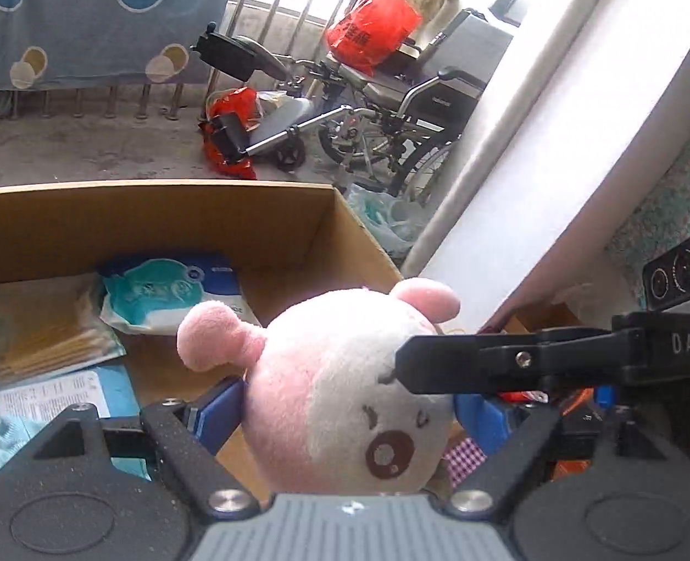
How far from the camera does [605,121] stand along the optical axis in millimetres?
787

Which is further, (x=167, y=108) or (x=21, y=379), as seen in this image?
(x=167, y=108)

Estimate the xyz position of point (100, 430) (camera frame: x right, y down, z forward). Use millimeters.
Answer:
(-55, 34, 76)

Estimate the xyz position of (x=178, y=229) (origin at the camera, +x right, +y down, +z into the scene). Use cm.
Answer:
(-16.0, -4.9, 37.0)

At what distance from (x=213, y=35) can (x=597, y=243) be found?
1405 mm

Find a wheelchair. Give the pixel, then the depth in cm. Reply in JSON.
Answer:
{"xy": [402, 119], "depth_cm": 120.9}

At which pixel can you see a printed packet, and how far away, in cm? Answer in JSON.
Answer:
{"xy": [45, 405], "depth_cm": 23.5}

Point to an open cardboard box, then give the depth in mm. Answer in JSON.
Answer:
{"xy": [149, 188], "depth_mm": 323}

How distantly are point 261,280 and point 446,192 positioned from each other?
2.940 ft

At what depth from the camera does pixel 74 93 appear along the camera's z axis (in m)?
1.344

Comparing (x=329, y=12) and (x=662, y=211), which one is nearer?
(x=662, y=211)

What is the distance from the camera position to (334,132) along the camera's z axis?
1186 mm

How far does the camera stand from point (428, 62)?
1.531 m

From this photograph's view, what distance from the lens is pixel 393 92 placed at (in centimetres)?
123.3

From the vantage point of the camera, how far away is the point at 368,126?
1206 mm

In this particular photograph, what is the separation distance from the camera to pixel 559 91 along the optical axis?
0.873m

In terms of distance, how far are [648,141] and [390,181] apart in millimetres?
857

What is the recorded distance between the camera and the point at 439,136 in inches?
50.74

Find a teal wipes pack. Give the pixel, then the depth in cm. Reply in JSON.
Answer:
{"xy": [172, 289], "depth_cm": 34.4}

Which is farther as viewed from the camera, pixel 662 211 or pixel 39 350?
pixel 662 211

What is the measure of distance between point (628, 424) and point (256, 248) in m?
0.405
